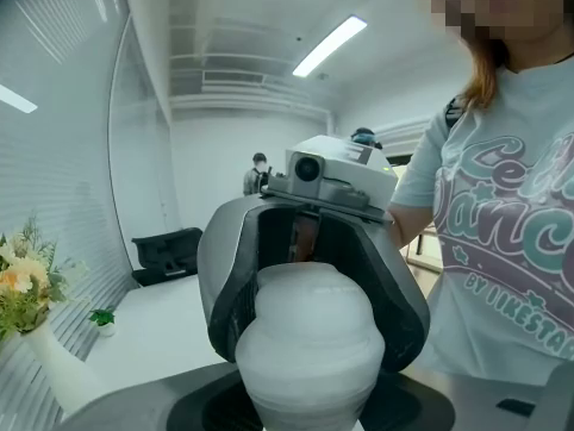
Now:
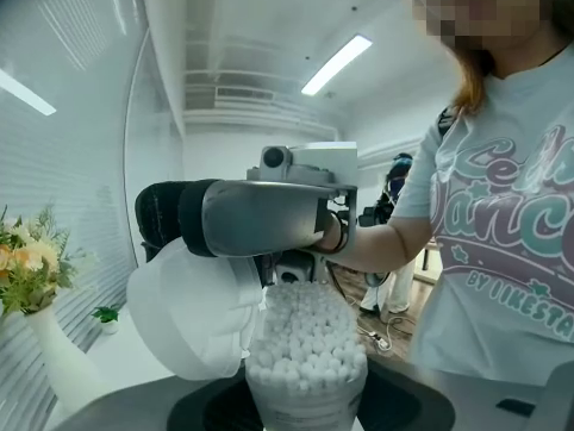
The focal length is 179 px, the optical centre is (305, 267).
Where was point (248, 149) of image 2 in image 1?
[238, 134]
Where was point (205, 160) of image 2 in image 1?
[194, 147]
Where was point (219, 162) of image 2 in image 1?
[209, 148]
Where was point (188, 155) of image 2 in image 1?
[176, 143]
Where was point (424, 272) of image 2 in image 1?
[418, 256]
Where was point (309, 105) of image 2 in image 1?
[300, 87]
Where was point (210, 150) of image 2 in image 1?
[198, 137]
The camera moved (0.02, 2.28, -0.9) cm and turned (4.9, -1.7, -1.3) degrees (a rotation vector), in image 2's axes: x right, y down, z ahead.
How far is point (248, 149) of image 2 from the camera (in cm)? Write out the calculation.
Same point in image 1: (238, 134)
Lens distortion: too large to triangulate
Depth ≈ 273.7 cm
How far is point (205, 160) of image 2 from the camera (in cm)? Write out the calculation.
Same point in image 1: (194, 147)
Lens distortion: too large to triangulate
Depth ≈ 243.3 cm
